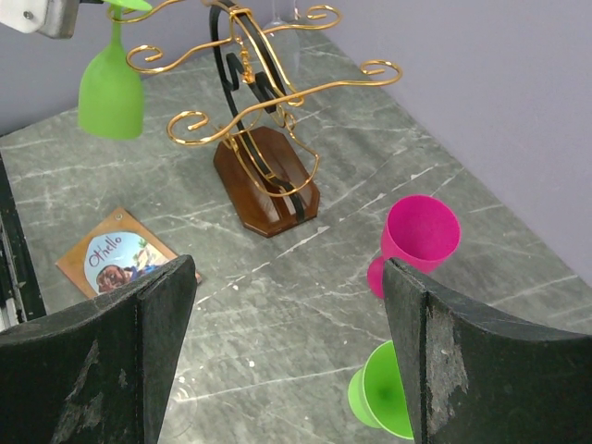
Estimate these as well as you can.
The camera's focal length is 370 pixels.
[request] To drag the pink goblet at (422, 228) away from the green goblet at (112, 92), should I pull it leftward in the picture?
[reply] no
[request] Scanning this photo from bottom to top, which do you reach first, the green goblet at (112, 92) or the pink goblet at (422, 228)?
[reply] the pink goblet
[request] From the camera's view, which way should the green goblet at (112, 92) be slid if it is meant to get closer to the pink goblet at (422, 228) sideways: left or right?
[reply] right
